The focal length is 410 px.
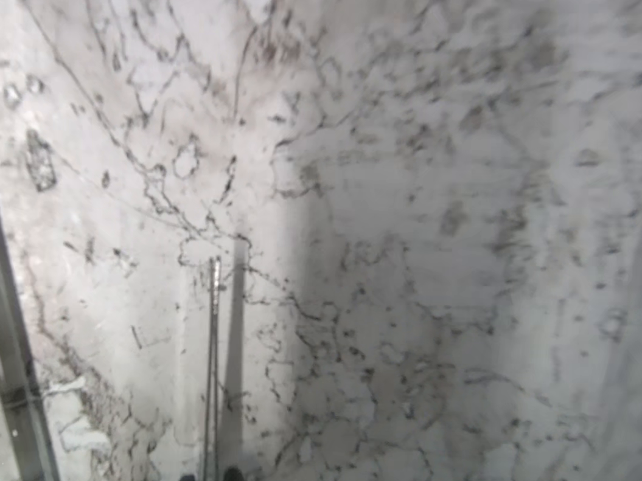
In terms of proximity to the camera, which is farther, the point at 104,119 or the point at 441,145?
the point at 441,145

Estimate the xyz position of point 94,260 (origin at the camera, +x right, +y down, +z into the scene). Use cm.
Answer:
(-4.9, 0.4, 7.9)

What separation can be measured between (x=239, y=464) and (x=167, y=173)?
0.071 m

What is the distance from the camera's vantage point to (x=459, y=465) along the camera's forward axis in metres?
0.121

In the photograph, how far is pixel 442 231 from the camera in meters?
0.104

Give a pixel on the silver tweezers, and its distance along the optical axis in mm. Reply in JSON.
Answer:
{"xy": [213, 359], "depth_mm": 92}

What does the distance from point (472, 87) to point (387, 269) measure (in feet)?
0.127

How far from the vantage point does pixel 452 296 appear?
0.108 m

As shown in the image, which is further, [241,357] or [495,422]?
[495,422]

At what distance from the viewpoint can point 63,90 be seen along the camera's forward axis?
0.071 m

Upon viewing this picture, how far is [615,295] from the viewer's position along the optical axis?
0.399ft

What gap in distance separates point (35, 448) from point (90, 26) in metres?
0.091

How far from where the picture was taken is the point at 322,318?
9.9 cm

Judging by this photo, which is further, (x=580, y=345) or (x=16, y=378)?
(x=580, y=345)

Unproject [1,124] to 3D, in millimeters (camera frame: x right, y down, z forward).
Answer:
(-62, -22, 68)

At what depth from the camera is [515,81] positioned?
0.333 ft

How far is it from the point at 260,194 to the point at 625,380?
10.5cm

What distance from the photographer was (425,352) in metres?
0.109
